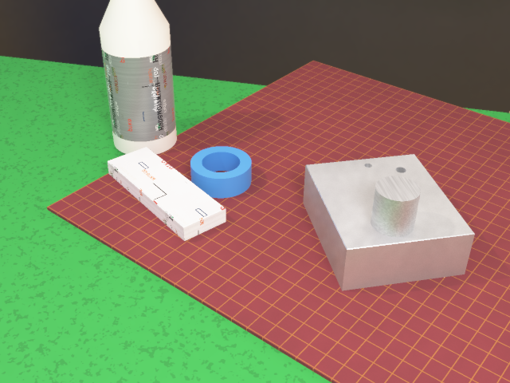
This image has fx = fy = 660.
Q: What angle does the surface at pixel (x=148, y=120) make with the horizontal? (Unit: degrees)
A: about 90°
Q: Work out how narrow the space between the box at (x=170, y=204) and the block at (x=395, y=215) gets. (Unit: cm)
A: about 6.6 cm
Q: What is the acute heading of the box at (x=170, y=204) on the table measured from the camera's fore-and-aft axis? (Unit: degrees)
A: about 39°
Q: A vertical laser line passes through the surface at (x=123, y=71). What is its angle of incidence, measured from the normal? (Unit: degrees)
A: about 90°
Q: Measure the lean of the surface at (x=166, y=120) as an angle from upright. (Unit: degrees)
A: about 0°
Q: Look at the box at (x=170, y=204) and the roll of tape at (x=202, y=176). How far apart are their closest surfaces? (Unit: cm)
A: about 0.6 cm
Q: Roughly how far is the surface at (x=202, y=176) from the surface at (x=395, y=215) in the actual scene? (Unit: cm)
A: about 17.1 cm
